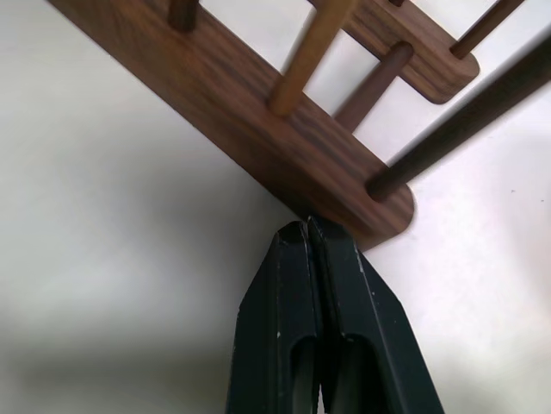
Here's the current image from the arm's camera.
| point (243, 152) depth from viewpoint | 4 inches |
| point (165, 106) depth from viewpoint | 4 inches |
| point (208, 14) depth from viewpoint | 4 inches |
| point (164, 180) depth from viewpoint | 4 inches |
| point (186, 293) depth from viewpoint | 3 inches |
